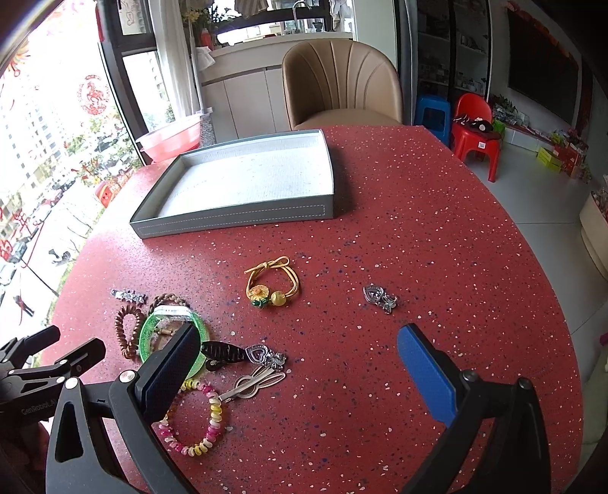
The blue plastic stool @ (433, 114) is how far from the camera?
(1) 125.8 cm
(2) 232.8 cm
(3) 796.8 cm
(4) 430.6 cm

1

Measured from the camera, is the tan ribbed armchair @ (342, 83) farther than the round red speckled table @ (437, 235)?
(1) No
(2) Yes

2

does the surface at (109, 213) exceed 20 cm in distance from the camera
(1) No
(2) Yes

2

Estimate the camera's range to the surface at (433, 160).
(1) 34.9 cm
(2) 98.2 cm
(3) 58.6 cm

1

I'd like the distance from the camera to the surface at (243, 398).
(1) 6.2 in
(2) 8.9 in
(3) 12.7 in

1

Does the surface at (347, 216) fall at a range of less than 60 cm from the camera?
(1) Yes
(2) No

1

